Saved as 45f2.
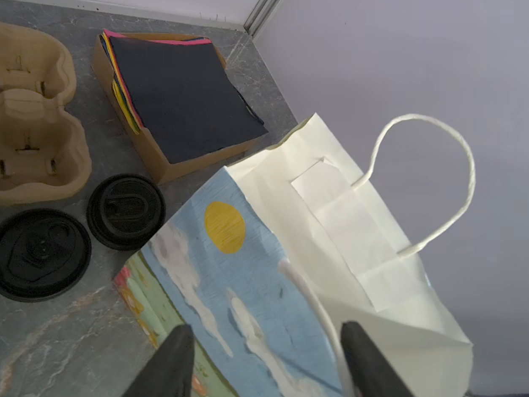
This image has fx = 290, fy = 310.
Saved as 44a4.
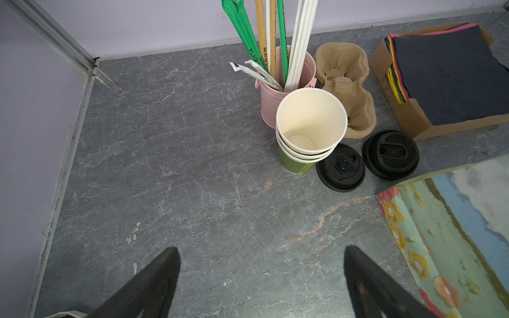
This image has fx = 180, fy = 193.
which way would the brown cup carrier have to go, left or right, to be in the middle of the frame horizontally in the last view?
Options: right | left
left
